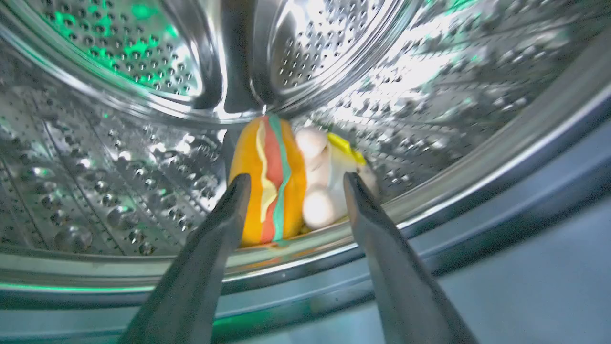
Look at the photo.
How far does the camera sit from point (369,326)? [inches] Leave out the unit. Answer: 4.2
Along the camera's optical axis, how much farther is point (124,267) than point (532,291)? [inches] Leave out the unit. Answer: 1.8
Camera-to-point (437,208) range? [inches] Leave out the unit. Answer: 4.6
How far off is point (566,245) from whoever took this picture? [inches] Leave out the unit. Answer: 3.2
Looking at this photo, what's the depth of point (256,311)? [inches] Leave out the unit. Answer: 4.8
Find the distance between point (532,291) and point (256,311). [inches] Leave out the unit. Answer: 4.8
